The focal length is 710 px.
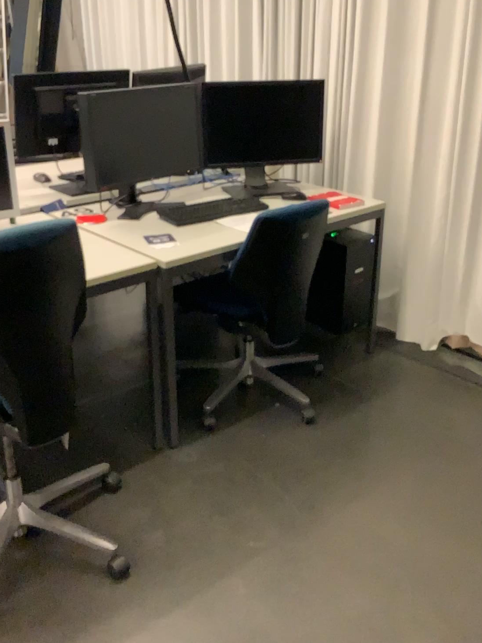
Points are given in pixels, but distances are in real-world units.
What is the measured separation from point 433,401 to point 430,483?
0.58m

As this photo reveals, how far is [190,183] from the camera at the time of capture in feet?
10.4

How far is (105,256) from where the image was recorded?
2330 millimetres

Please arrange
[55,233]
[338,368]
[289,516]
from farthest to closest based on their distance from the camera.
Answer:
[338,368] > [289,516] > [55,233]

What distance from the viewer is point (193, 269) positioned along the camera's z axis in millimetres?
2548

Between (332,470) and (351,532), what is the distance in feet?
1.04

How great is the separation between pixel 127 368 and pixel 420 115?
172cm

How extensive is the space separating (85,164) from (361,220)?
3.82ft

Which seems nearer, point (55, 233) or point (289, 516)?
point (55, 233)

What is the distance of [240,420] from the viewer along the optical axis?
281 cm

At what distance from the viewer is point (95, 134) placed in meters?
2.64

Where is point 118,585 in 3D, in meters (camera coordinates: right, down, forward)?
(-0.34, 0.73, 2.01)

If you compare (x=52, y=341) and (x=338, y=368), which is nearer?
(x=52, y=341)

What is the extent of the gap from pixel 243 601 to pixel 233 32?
2.95m

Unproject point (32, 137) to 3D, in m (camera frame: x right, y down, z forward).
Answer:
(-0.91, -0.80, 3.04)

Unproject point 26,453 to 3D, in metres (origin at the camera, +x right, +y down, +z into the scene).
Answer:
(-0.74, 0.45, 2.47)

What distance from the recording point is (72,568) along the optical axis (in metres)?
2.07

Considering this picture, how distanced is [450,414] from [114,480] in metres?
1.34

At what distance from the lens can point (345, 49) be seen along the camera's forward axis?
3199mm

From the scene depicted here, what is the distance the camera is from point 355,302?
3178 millimetres

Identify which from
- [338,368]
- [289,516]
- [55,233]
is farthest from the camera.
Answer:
[338,368]

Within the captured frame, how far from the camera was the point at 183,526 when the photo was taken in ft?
7.32
